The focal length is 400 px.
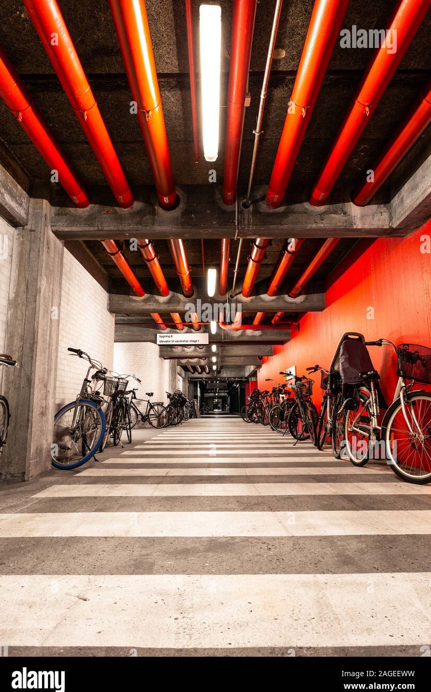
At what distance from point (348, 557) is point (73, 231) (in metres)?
4.08

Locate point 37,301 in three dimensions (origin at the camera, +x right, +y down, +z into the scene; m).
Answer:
(-1.77, -0.45, 3.92)

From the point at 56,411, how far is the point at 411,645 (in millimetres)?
4606

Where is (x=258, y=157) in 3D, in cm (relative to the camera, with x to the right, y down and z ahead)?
(44, -197, 411)

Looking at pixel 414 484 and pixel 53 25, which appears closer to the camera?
pixel 53 25

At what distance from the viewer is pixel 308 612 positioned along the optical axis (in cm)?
132

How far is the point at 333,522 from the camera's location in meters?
2.28

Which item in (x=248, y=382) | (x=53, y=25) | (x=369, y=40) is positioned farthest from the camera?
(x=248, y=382)

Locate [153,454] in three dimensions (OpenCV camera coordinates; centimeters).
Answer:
(-86, 150, 550)

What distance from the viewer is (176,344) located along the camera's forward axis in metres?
11.7

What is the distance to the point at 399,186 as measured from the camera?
418cm

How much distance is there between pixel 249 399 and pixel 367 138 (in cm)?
1237

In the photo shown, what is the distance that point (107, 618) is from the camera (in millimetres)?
1281

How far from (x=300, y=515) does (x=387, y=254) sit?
3.69m

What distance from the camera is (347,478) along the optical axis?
3.62m

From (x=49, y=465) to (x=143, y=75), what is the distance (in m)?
3.68

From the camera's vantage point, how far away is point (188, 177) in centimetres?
437

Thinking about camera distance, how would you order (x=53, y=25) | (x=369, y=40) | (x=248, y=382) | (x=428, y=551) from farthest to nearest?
(x=248, y=382) > (x=369, y=40) > (x=53, y=25) > (x=428, y=551)

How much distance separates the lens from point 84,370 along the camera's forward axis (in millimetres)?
6051

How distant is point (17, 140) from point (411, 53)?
3.40 m

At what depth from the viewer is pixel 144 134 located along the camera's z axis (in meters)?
3.12

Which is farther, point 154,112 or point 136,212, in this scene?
point 136,212

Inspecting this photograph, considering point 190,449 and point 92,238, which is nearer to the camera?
point 92,238
